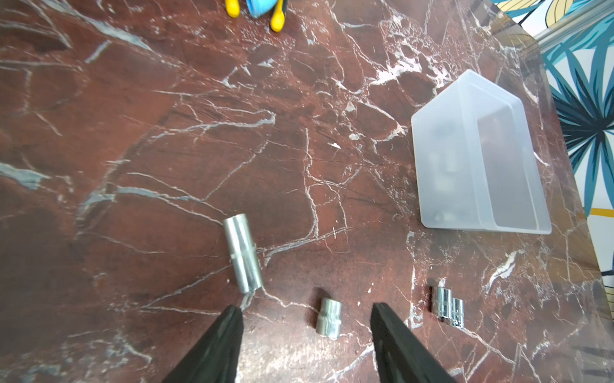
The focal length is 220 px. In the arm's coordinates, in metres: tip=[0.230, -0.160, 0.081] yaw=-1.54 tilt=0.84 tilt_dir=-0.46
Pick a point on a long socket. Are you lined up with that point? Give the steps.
Long socket: pixel (242, 254)
Going straight down, the gripper lands at: (261, 287)
Offset right in the image ≈ -0.017 m
Offset up in the image ≈ 0.023 m
Image right, in the arm's axes = (cos(yaw), sin(yaw)) = (cos(-1.54), sin(-1.54)) = (0.031, -1.000)
Image up, in the arm's axes = (-sin(yaw), cos(yaw)) = (1.000, 0.031)
Move = offset right × image right + offset up × image up = -0.017 × (0.031, -1.000) + 0.023 × (1.000, 0.031) = (0.022, 0.018) m
New position = tip + move = (0.230, -0.160) + (0.022, 0.018) = (0.252, -0.142) m
Distance to move = √(0.022² + 0.018²) = 0.028 m
Lined up (within 0.02 m)? 0.028 ≥ 0.02, so no
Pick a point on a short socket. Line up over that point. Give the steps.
Short socket: pixel (328, 318)
Going straight down, the gripper lands at: (261, 287)
Offset right in the image ≈ 0.047 m
Offset up in the image ≈ -0.021 m
Image right, in the arm's axes = (cos(yaw), sin(yaw)) = (cos(-1.54), sin(-1.54)) = (0.031, -1.000)
Image up, in the arm's axes = (-sin(yaw), cos(yaw)) = (1.000, 0.031)
Move = offset right × image right + offset up × image up = 0.047 × (0.031, -1.000) + (-0.021) × (1.000, 0.031) = (-0.020, -0.048) m
New position = tip + move = (0.230, -0.160) + (-0.020, -0.048) = (0.210, -0.208) m
Distance to move = √((-0.020)² + (-0.048)²) = 0.052 m
Lined up before the move (within 0.02 m)? 0.052 ≥ 0.02, so no
